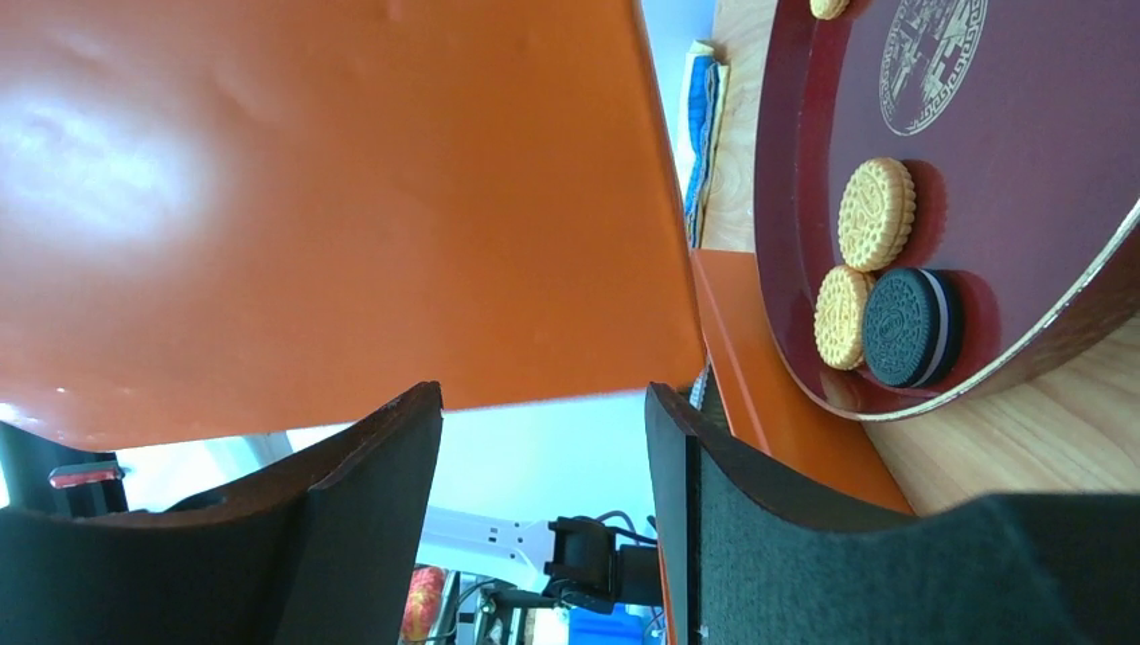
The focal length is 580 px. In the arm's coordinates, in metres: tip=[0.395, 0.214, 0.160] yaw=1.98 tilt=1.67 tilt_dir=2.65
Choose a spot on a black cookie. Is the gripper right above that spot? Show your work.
Black cookie: pixel (912, 319)
Where the gripper would land: (1085, 468)
Gap right in the image ~ 0.038 m (measured in the arm's xy plane; from this camera angle, the point appears left of the landing spot)
Gap up in the image ~ 0.053 m
Image right, in the arm's axes = (cos(yaw), sin(yaw)) = (cos(1.98), sin(1.98)) = (-0.398, 0.917)
Image up, in the arm's axes = (-sin(yaw), cos(yaw)) = (-0.917, -0.398)
Move = gap right * image right + gap up * image up = 0.038 * (-0.398, 0.917) + 0.053 * (-0.917, -0.398) = (-0.064, 0.014) m
Target = tip + move = (0.395, 0.214) + (-0.064, 0.014) = (0.331, 0.228) m
Length of the move = sqrt((-0.064)**2 + 0.014**2) = 0.066 m
Lined up (within 0.02 m)? 0.066 >= 0.02, so no
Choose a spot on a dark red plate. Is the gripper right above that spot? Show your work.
Dark red plate: pixel (975, 88)
Where the gripper would land: (1085, 468)
Gap right in the image ~ 0.119 m (measured in the arm's xy plane; from this camera angle, the point appears left of the landing spot)
Gap up in the image ~ 0.044 m
Image right, in the arm's axes = (cos(yaw), sin(yaw)) = (cos(1.98), sin(1.98)) = (-0.398, 0.917)
Image up, in the arm's axes = (-sin(yaw), cos(yaw)) = (-0.917, -0.398)
Move = gap right * image right + gap up * image up = 0.119 * (-0.398, 0.917) + 0.044 * (-0.917, -0.398) = (-0.088, 0.092) m
Target = tip + move = (0.395, 0.214) + (-0.088, 0.092) = (0.307, 0.306) m
Length of the move = sqrt((-0.088)**2 + 0.092**2) = 0.127 m
Lined up (within 0.02 m)? 0.127 >= 0.02, so no
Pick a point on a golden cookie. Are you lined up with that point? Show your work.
Golden cookie: pixel (877, 207)
Where the gripper would land: (1085, 468)
Gap right in the image ~ 0.086 m (measured in the arm's xy plane; from this camera angle, the point appears left of the landing spot)
Gap up in the image ~ 0.085 m
Image right, in the arm's axes = (cos(yaw), sin(yaw)) = (cos(1.98), sin(1.98)) = (-0.398, 0.917)
Image up, in the arm's axes = (-sin(yaw), cos(yaw)) = (-0.917, -0.398)
Move = gap right * image right + gap up * image up = 0.086 * (-0.398, 0.917) + 0.085 * (-0.917, -0.398) = (-0.112, 0.045) m
Target = tip + move = (0.395, 0.214) + (-0.112, 0.045) = (0.283, 0.259) m
Length of the move = sqrt((-0.112)**2 + 0.045**2) = 0.121 m
Lined up (within 0.02 m)? 0.121 >= 0.02, so no
